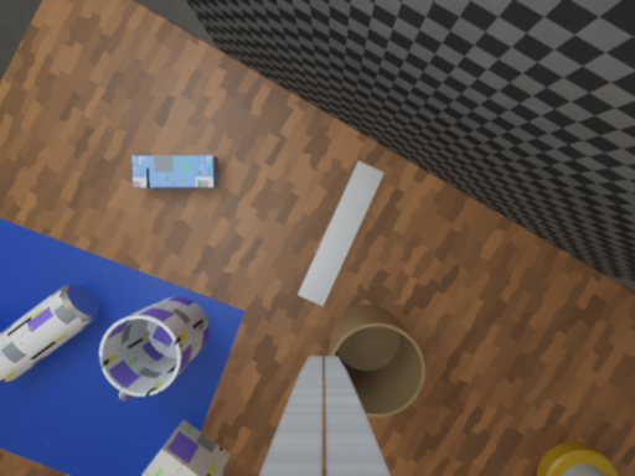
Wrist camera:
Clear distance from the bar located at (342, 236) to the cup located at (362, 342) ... 2.4 cm
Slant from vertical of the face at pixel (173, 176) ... 90°
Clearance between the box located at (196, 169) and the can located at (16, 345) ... 13.6 cm
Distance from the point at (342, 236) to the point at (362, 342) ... 13.3 cm
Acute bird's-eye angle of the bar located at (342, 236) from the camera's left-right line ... 66°
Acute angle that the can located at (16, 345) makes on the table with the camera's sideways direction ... 36°
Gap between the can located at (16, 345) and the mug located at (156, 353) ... 5.0 cm
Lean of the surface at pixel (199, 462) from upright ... 0°
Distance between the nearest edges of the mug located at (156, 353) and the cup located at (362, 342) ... 14.8 cm
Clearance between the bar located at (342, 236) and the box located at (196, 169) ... 14.1 cm
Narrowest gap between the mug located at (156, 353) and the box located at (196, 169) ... 13.3 cm
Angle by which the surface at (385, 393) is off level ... 89°
